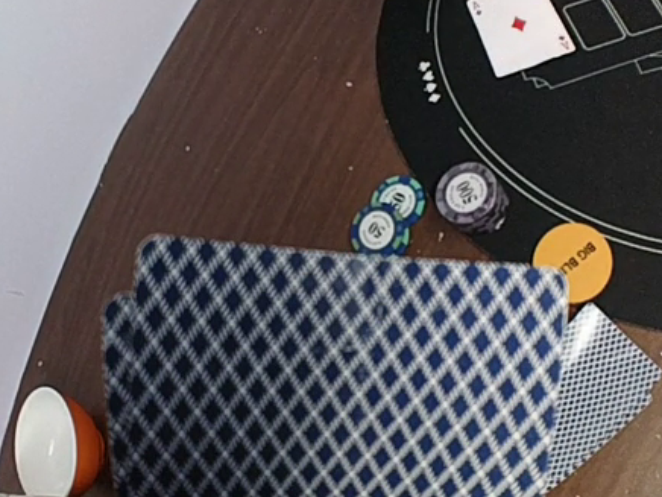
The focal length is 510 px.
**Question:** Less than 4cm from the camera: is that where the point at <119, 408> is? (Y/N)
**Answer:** N.

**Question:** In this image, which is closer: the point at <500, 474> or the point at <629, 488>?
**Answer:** point at <500, 474>

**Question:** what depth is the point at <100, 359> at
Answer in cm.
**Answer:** 46.9

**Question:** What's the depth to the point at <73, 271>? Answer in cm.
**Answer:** 53.6

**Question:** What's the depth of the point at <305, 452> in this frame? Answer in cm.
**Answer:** 6.2

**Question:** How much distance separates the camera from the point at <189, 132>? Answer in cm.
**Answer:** 49.5

